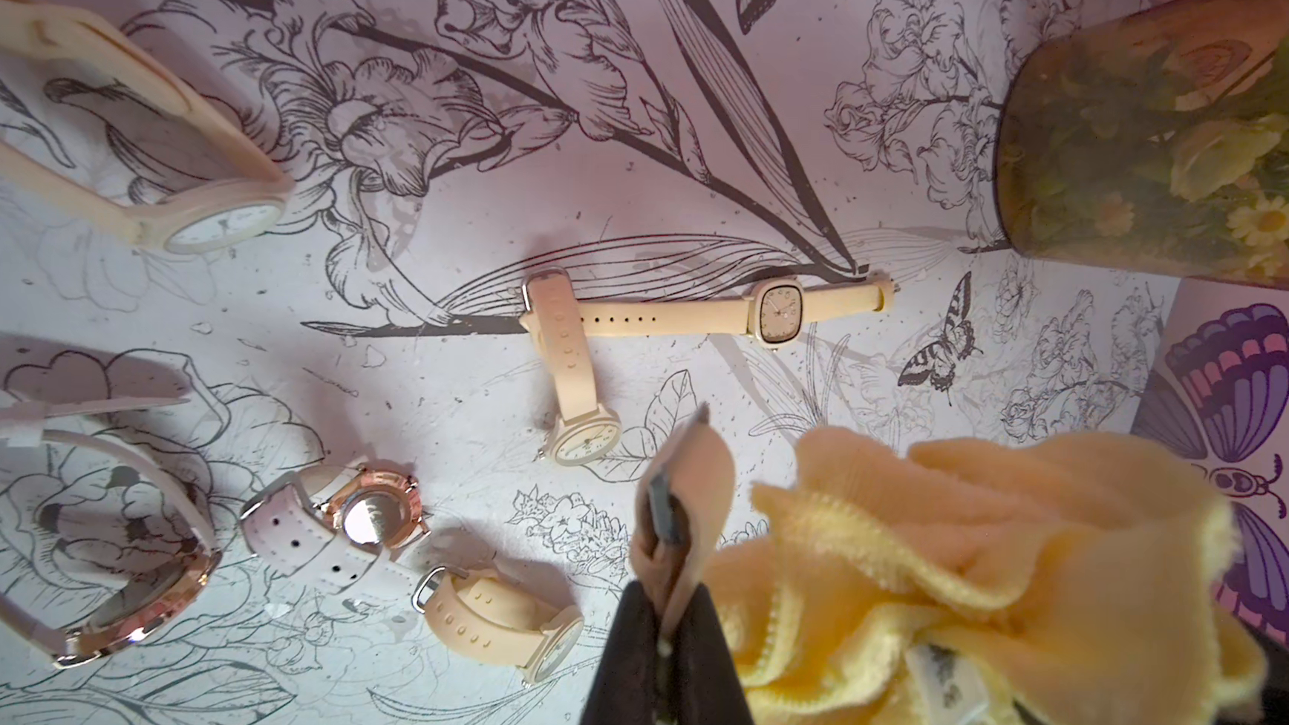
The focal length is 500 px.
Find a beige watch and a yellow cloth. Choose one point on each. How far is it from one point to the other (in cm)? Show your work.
Beige watch: pixel (501, 636), depth ≈ 19.1 cm
Yellow cloth: pixel (1045, 558), depth ≈ 8.3 cm
Gap in the image plane ≈ 14.7 cm
Depth gap = 19.1 − 8.3 = 10.8 cm
Straight-line distance = √(gap in the image plane² + depth gap²) = √(14.7² + 10.8²) = 18.2 cm
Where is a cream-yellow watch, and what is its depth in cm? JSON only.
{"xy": [778, 308], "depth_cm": 26.1}
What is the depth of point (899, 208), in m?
0.300
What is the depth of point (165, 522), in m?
0.162
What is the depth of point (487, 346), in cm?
20.1
